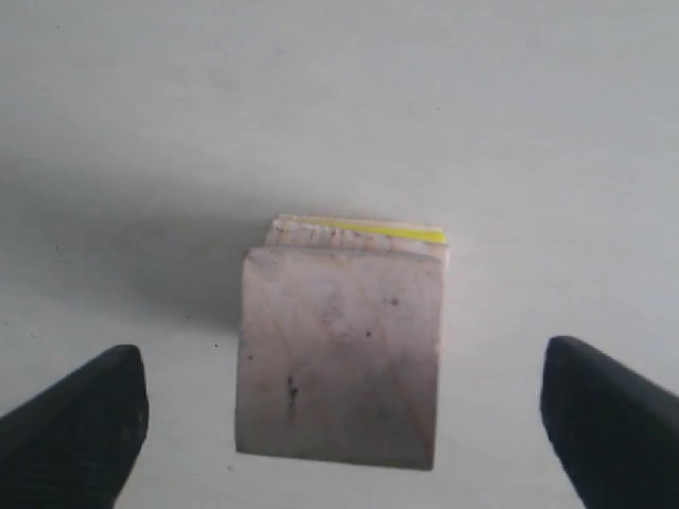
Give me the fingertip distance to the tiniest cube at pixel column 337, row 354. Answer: 20 mm
